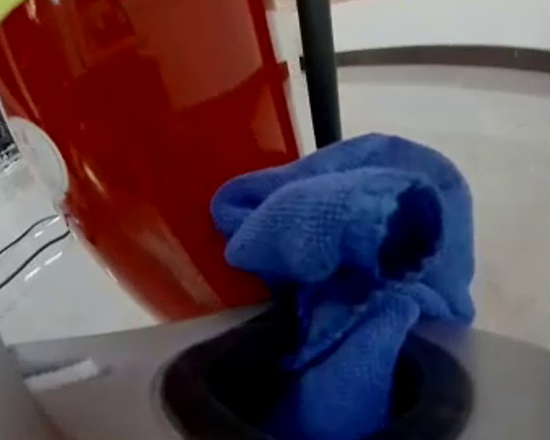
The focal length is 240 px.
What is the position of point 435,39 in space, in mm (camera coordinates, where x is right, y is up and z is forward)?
(643, 737, 708)

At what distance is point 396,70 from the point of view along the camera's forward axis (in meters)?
0.902

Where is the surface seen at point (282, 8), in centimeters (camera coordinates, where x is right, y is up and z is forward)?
(-0.9, 105.3, 98.3)

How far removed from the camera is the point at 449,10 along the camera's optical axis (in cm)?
60.0

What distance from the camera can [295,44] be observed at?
3.655 feet

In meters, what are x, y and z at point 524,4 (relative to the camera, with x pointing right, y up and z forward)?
(0.860, 0.746, 0.379)

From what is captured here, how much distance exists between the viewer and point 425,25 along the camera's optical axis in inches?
27.68

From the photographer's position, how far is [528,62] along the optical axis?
48.5 cm

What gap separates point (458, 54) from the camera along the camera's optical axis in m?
0.672

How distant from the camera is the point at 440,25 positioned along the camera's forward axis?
25.97 inches

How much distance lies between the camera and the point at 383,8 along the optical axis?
791mm

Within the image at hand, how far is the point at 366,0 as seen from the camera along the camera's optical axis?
0.820 meters
